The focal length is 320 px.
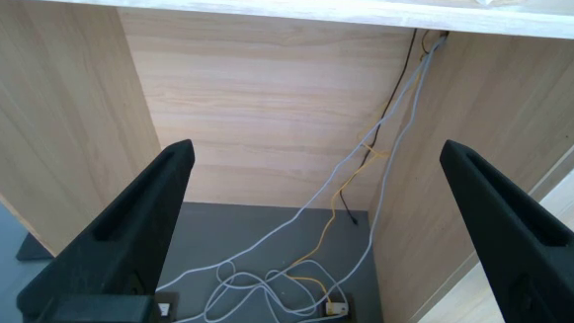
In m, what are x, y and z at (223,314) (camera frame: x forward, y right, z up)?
(1.072, -0.201, -0.492)

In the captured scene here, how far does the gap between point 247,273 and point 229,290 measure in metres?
0.081

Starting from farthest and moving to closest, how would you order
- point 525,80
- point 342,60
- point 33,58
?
point 342,60 > point 33,58 > point 525,80

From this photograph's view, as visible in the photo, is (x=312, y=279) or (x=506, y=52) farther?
(x=312, y=279)

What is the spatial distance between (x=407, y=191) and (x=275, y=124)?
1.442 feet

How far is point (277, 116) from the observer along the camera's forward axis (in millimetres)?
1023

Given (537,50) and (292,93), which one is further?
(292,93)

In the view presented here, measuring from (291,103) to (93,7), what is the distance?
52.3 centimetres

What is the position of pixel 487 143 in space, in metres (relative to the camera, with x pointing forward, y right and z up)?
(0.600, 0.364, 0.031)

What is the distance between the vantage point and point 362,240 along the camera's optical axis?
4.079 feet

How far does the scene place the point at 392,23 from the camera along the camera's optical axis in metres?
0.274

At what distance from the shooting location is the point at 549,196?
0.459m

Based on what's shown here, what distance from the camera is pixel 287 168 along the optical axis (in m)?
1.180

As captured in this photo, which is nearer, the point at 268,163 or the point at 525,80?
the point at 525,80

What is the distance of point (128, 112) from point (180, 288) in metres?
0.598

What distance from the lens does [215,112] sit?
102.0cm

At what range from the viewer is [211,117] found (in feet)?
3.402

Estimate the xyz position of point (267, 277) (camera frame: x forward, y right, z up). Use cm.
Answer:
(115.1, -6.7, -40.2)

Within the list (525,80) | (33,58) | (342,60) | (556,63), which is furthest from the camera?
(342,60)

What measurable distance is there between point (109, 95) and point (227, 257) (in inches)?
26.10

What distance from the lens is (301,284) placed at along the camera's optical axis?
3.726 feet

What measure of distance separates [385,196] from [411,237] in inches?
9.52

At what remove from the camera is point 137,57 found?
0.909 m
